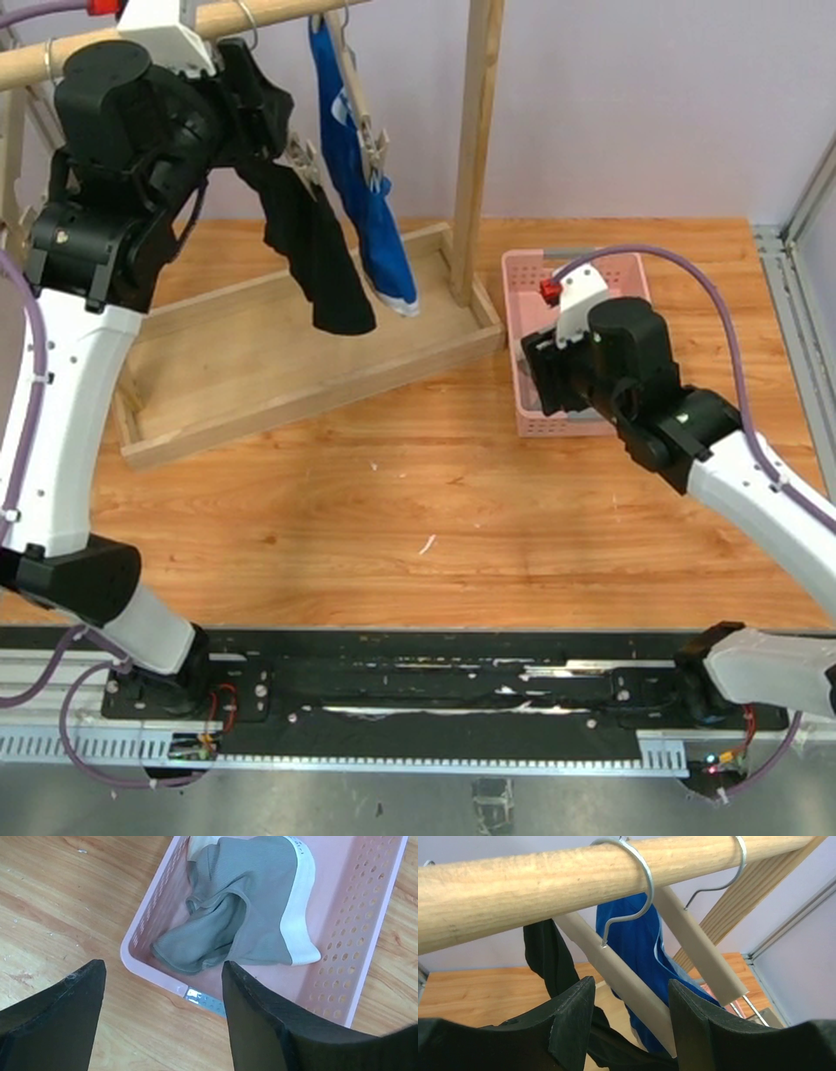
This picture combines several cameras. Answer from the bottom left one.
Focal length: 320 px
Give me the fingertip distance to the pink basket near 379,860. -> 30.5 centimeters
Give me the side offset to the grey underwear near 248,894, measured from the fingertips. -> right 7.3 centimeters
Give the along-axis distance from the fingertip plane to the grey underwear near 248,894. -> 13.8 centimeters
